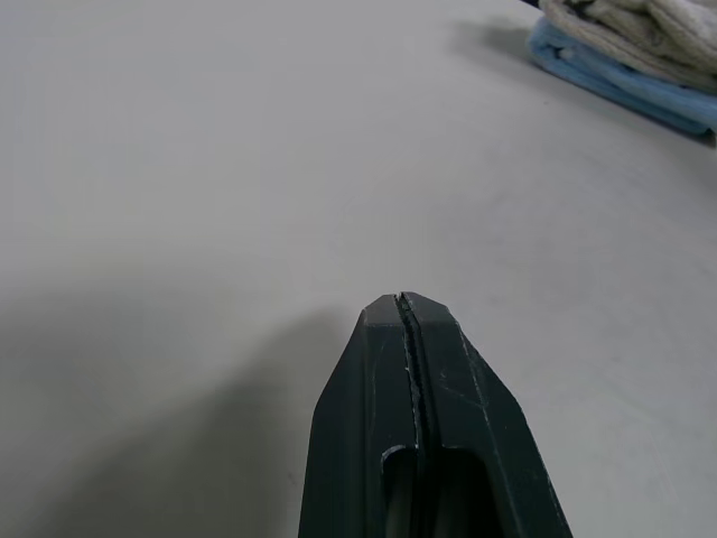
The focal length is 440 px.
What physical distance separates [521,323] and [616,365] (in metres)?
0.035

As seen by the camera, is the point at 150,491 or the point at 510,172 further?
the point at 510,172

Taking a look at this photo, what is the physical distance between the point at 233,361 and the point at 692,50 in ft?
1.186

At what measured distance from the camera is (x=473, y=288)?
0.146 m

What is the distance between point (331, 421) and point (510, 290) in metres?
0.106

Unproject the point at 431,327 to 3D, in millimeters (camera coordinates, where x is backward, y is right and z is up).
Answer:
(-75, 12, -10)

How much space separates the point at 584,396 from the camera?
0.429 feet

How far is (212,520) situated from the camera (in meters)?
0.083

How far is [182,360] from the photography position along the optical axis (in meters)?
0.104

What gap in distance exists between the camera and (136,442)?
89 millimetres

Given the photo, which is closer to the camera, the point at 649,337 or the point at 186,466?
the point at 186,466

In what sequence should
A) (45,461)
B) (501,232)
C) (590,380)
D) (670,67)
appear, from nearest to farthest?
(45,461)
(590,380)
(501,232)
(670,67)

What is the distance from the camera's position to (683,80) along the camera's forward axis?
31.4 cm

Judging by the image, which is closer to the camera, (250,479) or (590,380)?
(250,479)

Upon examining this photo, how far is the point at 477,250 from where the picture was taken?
0.533 ft

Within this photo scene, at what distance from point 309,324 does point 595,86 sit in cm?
34.5

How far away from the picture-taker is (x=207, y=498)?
3.35 inches

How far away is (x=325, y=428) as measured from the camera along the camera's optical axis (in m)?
0.062

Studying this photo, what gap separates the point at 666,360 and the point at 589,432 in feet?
0.180

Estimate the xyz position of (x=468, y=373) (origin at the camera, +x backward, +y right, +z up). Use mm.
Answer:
(-67, 17, -16)

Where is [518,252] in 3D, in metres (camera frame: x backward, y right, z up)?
(-0.169, 0.061, 0.007)

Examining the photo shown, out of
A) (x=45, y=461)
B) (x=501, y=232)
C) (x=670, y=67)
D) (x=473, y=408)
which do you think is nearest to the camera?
(x=473, y=408)
